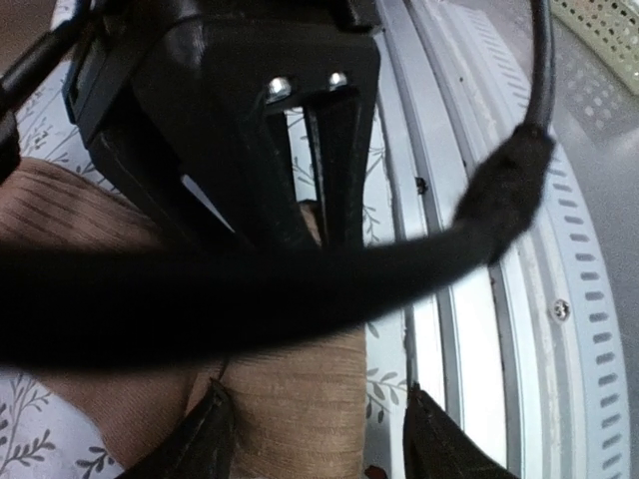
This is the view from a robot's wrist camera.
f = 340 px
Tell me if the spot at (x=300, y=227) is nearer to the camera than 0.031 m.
No.
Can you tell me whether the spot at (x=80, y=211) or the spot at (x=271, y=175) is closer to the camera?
The spot at (x=271, y=175).
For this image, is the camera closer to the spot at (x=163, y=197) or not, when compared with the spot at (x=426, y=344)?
Yes.
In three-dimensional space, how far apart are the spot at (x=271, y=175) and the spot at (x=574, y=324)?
0.157 m.
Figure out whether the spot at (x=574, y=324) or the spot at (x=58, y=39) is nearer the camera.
The spot at (x=58, y=39).
